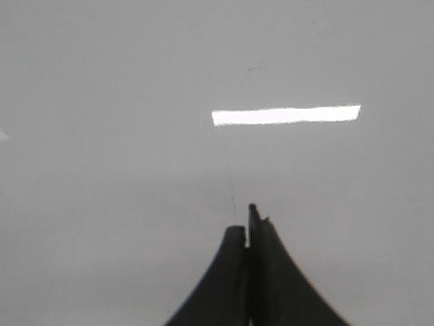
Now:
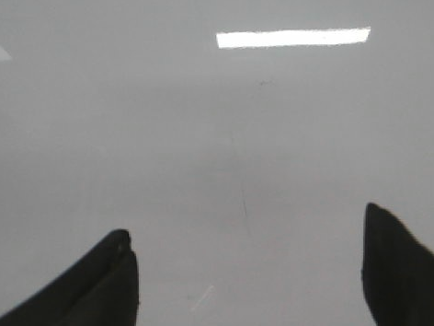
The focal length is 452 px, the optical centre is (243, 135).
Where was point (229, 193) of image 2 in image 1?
[215, 185]
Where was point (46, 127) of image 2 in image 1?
[19, 116]
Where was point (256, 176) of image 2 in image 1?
[245, 165]
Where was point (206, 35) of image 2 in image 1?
[192, 19]
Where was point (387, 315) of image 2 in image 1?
on the gripper
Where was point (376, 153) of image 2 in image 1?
[373, 138]
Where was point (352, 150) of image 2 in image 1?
[347, 135]
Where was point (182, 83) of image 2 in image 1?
[166, 67]
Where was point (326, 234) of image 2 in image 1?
[323, 229]
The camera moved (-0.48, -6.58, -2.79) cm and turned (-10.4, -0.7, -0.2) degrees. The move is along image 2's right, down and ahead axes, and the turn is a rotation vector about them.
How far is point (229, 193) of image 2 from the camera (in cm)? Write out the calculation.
In image 1: (215, 185)
Lens distortion: small
With the camera's turn undone = (215, 185) rotated by (10.4, 0.7, 0.2) degrees = (221, 103)
Disparity in y = 103 - 193 = -90 px
Pixels from centre = 103 - 135 = -32 px
Depth = (focal length * move down - pixels from centre * move ahead) / disparity = (452 * (-6.58) - (-32) * (-2.79)) / (-90) = (-2974.16 - 89.28) / (-90) = -3063.44 / (-90) = 34.0 cm
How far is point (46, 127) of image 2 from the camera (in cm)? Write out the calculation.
In image 1: (19, 116)
Lens distortion: small
With the camera's turn undone = (19, 116) rotated by (10.4, 0.7, 0.2) degrees = (21, 32)
Disparity in y = 32 - 127 = -95 px
Pixels from centre = 32 - 135 = -103 px
Depth = (focal length * move down - pixels from centre * move ahead) / disparity = (452 * (-6.58) - (-103) * (-2.79)) / (-95) = (-2974.16 - 287.37) / (-95) = -3261.53 / (-95) = 34.3 cm
